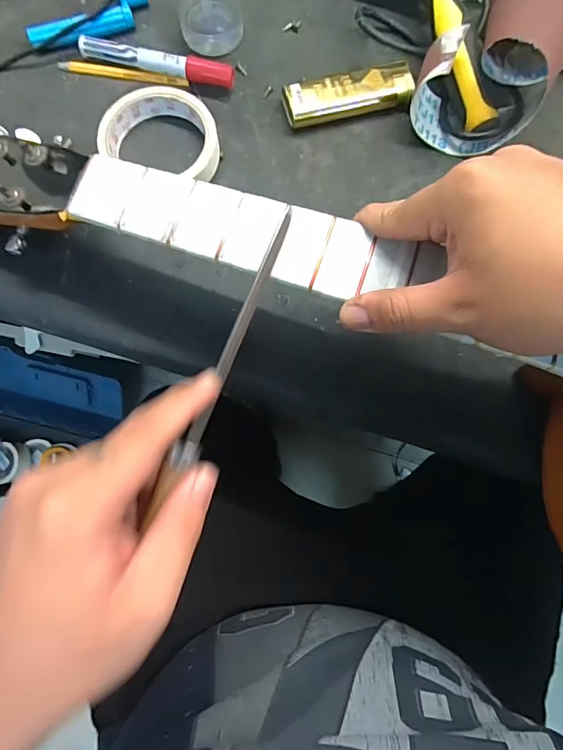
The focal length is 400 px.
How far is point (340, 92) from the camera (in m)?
0.330
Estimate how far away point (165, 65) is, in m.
0.329
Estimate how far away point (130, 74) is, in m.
0.340
